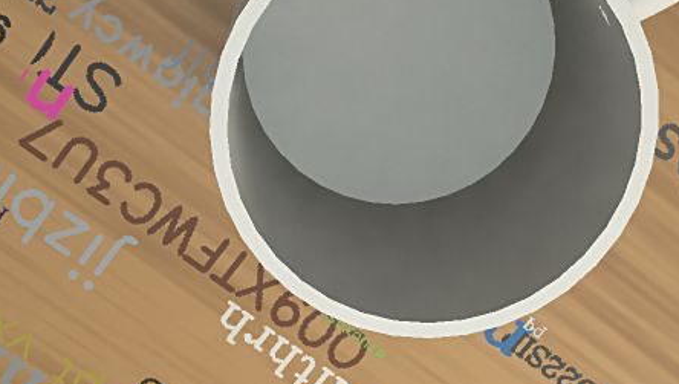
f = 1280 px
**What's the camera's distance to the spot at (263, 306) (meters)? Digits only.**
0.321

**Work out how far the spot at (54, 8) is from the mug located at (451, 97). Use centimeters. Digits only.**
9.5

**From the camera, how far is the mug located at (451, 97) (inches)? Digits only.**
12.0

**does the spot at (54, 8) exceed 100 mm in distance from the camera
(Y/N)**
Y

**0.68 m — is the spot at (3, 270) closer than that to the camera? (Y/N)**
Y

